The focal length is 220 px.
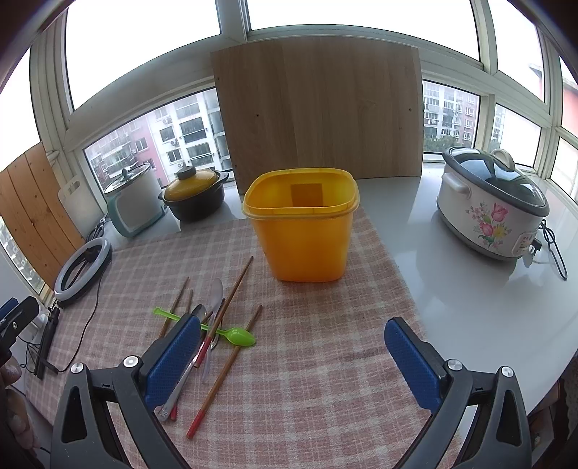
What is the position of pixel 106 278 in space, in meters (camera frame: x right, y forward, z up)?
(-0.449, 0.399, -0.066)

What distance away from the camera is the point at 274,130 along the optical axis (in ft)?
1.669

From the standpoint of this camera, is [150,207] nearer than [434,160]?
Yes

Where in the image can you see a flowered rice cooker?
[493,201]

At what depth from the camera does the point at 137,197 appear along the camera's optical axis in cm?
48.2

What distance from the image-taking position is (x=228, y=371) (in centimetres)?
24.5

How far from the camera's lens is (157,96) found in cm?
42.6

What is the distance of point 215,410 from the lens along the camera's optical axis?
0.205 meters

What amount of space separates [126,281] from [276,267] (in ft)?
1.129

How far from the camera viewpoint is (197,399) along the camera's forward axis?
0.216 metres

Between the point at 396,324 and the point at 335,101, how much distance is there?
0.571m

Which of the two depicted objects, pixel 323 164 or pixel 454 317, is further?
pixel 323 164

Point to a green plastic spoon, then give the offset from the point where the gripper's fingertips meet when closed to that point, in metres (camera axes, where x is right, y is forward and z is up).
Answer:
(237, 335), offset (-0.071, 0.140, -0.074)

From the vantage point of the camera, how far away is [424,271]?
333 millimetres

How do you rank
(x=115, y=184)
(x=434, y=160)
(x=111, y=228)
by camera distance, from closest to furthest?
1. (x=115, y=184)
2. (x=111, y=228)
3. (x=434, y=160)

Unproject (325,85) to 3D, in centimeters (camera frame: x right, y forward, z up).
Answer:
(8.8, 44.5, 42.3)

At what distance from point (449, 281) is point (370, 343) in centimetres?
19.0

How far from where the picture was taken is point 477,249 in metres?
0.325

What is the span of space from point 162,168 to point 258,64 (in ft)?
1.548
